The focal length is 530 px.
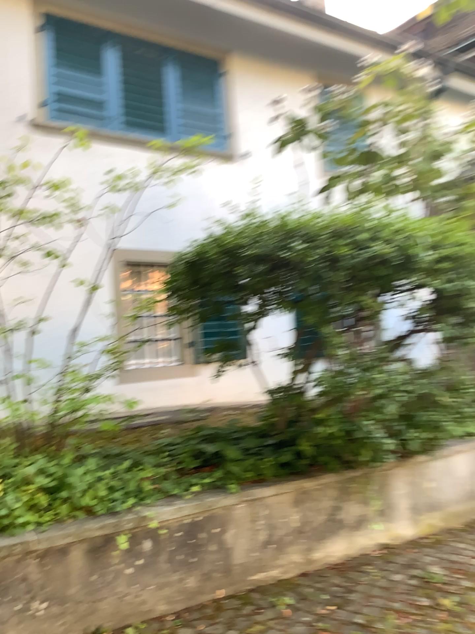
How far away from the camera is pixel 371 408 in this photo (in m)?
2.87

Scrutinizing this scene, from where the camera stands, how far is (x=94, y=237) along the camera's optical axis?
3082mm

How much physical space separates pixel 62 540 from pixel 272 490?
1.13 meters

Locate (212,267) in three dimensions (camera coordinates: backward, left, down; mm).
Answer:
(-2811, 127, -228)

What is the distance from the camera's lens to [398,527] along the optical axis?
3389mm

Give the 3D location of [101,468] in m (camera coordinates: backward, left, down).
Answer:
(-2.84, 0.73, 0.85)

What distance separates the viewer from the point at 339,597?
261 cm

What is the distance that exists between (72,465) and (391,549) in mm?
1959

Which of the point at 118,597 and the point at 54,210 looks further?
the point at 54,210

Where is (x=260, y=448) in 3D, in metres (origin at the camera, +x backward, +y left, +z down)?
(-3.22, -0.14, 0.85)

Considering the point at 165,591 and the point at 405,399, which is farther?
the point at 405,399

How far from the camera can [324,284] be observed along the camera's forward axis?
8.40 feet

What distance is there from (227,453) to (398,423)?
3.27 ft

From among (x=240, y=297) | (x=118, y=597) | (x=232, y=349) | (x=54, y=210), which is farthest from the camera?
(x=232, y=349)

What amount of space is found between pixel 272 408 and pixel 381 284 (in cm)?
100

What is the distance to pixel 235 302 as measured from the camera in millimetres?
2896

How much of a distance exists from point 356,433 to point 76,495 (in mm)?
1432

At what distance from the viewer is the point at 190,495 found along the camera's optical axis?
269cm

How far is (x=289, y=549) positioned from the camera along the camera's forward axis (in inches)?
115

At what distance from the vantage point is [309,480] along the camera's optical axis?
304 cm

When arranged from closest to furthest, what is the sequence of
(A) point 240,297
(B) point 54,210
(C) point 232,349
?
(B) point 54,210, (A) point 240,297, (C) point 232,349

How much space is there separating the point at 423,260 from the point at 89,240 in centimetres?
186

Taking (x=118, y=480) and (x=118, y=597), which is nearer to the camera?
(x=118, y=597)
